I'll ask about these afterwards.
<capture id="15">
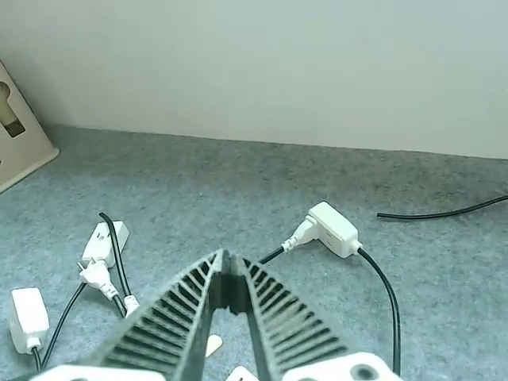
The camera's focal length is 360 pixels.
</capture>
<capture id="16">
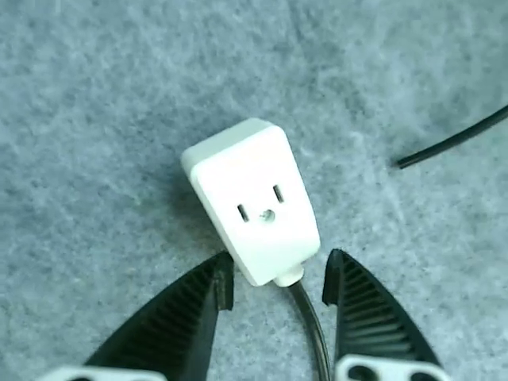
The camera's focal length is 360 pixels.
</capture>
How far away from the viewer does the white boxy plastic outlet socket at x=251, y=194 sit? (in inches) approx. 4.1 in
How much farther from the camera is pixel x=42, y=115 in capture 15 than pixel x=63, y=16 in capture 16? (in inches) 22.7 in
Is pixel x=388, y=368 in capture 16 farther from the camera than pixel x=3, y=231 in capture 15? no
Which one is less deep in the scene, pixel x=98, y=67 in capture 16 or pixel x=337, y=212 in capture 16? pixel x=98, y=67 in capture 16
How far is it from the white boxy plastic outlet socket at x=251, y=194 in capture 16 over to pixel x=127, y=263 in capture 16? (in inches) approx. 2.3 in
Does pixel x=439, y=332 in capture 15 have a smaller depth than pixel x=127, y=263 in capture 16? no
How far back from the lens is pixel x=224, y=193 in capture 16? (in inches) approx. 4.1 in
